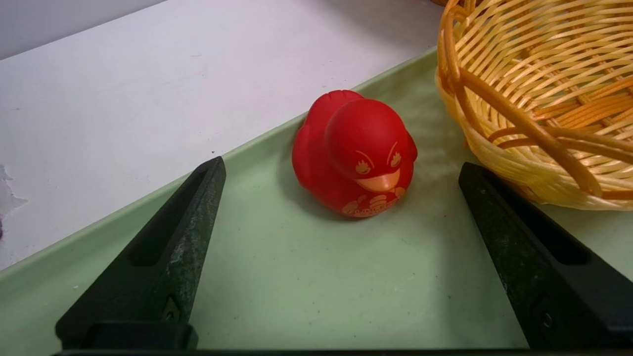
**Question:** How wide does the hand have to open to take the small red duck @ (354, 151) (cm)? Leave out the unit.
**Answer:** 4.6

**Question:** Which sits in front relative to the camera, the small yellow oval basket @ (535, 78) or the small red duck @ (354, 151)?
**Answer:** small red duck

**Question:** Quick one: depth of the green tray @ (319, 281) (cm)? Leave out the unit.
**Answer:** 11.1

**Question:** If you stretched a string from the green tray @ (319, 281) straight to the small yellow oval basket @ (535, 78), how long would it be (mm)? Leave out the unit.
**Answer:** 126

